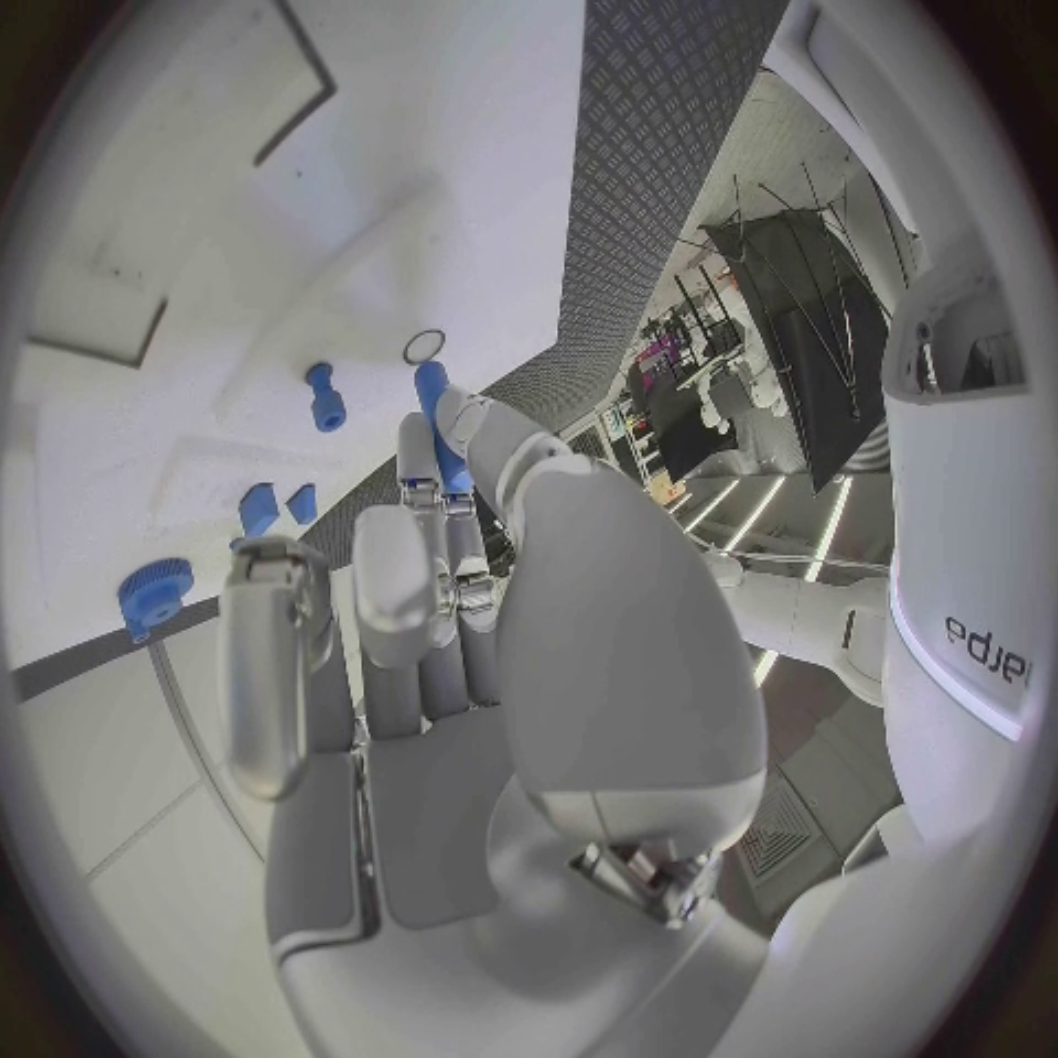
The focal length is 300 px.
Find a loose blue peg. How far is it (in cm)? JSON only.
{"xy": [325, 395], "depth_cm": 9.6}
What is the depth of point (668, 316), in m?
1.938
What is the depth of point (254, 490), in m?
0.126
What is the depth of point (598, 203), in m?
0.107
